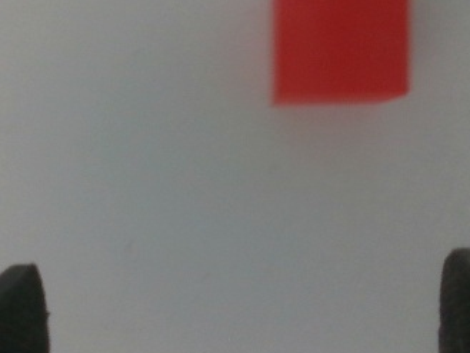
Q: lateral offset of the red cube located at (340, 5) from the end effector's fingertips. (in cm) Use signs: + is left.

-3.6

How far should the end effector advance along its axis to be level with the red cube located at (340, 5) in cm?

13.1

